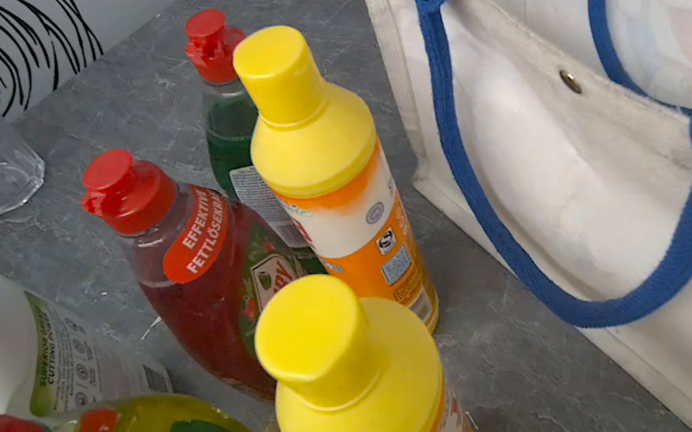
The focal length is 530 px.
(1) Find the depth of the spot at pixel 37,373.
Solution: About 31 cm
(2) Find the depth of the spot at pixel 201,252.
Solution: About 28 cm
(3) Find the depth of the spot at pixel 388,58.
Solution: About 34 cm
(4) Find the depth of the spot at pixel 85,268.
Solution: About 52 cm
